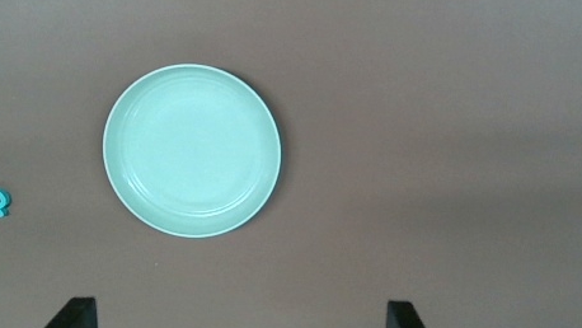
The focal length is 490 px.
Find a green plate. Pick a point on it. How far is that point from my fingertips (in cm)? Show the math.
Where the fingertips would meet: at (246, 312), depth: about 16.4 cm
Green plate: at (192, 150), depth: about 56.4 cm
Ahead = object depth - fingertip depth = 56.4 - 16.4 = 40.0 cm
Right of the fingertips: about -8.8 cm
Down from the fingertips: about -3.9 cm
Straight-line distance = sqrt(ahead^2 + right^2 + down^2) = sqrt(40.0^2 + (-8.8)^2 + (-3.9)^2) = 41.1 cm
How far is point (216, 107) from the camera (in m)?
0.55
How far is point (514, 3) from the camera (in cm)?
52.6
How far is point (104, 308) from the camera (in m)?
0.62
